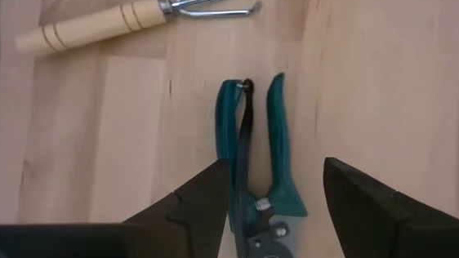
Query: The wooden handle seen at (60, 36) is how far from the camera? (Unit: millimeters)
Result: about 164 mm
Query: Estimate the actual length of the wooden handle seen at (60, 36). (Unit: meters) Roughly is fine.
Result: about 0.09 m
